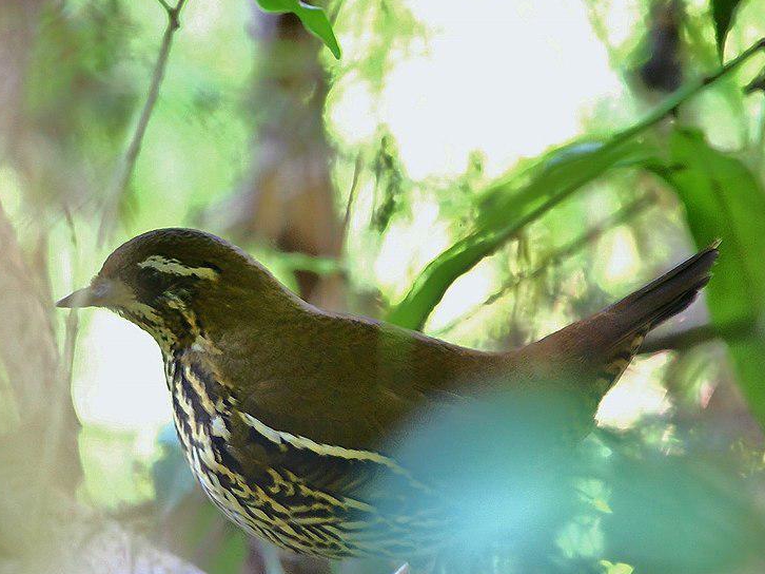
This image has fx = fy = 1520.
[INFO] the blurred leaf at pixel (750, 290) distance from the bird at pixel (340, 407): 11.4cm
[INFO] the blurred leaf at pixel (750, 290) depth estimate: 40.6cm
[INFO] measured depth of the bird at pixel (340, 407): 40.7cm
